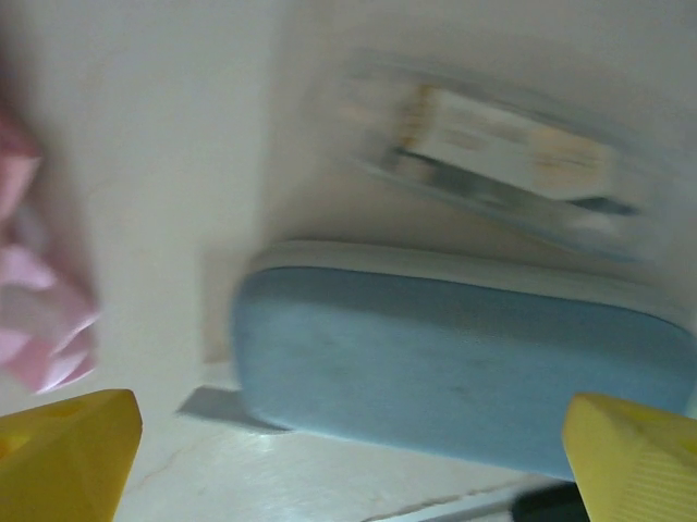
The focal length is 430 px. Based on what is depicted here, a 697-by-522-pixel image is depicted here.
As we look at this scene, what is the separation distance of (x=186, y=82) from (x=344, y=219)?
3.34 inches

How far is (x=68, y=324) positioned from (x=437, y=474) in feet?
0.687

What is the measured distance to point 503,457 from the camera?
0.161 m

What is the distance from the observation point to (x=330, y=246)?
16.7cm

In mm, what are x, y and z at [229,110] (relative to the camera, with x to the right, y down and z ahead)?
(-48, -61, 174)

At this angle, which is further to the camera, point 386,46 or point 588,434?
point 386,46

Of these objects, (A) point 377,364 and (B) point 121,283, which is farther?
(B) point 121,283

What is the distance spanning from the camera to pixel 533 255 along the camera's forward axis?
0.172m

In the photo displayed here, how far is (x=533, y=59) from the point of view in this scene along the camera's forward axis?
0.149 metres

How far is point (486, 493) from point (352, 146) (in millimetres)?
188

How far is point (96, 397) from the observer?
0.280 ft

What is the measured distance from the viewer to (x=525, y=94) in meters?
0.151

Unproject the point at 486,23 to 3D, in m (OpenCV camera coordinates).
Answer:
(0.049, -0.083, 0.148)

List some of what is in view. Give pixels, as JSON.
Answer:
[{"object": "blurred clear packet", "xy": [501, 152]}]

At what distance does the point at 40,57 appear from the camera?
0.585 feet

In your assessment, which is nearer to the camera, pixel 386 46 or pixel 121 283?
pixel 386 46

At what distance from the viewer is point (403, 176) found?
0.167 m

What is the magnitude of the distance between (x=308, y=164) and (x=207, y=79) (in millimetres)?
52
